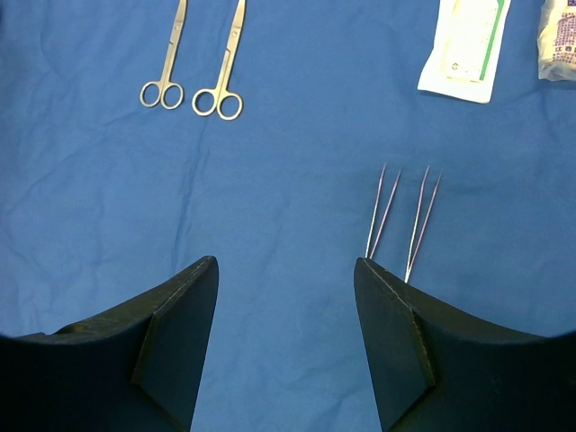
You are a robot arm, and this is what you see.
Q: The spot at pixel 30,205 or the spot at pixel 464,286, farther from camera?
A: spot at pixel 30,205
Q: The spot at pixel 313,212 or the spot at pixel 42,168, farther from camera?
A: spot at pixel 42,168
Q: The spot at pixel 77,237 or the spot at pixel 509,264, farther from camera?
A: spot at pixel 77,237
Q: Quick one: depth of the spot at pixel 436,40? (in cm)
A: 31.0
